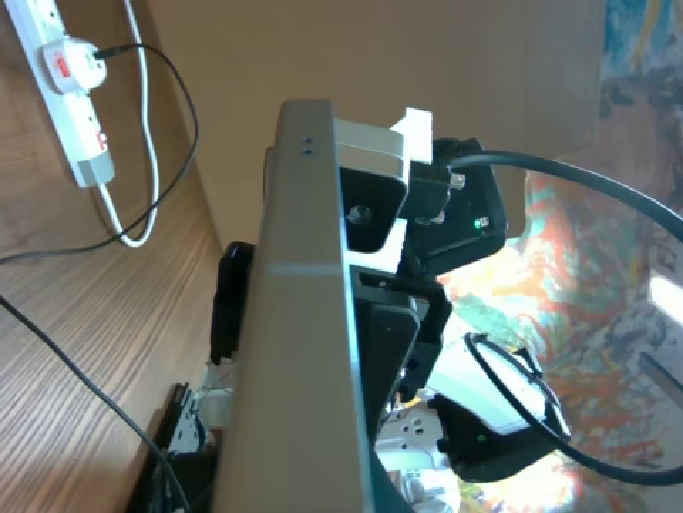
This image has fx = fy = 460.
Of point (313,74) and point (678,346), the more remote from the camera is point (678,346).
The distance of point (497,361) from point (60,463) is about 39.3 cm.
Measured point to point, point (205,207) and point (678,346) are 305.8 cm apart.
Between point (579,195) and point (60,463), the object deeper in the scene is point (579,195).
Relative to the camera, point (497,361) sits at a depth of 38.8 cm.
The segment joining point (579,195) and point (313,74) has a length of 203.3 cm.
Along the camera's viewing axis, point (205,207) is 91.7 cm out.
